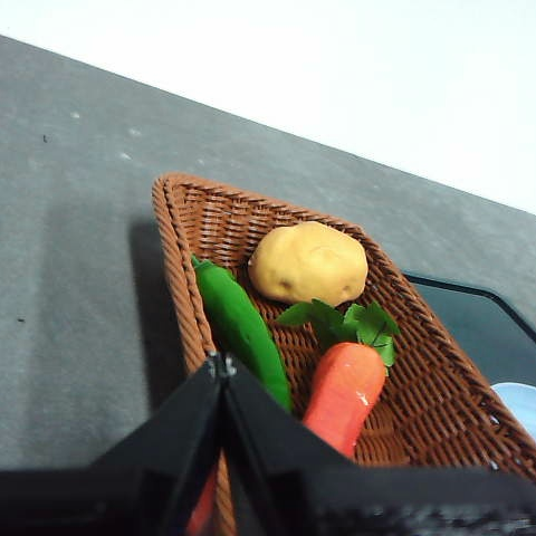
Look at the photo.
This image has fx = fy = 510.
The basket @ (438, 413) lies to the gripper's right.
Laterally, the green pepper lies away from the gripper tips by 10 mm right.
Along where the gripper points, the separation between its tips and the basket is 145 mm.
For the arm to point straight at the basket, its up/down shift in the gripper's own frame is 120 mm down.
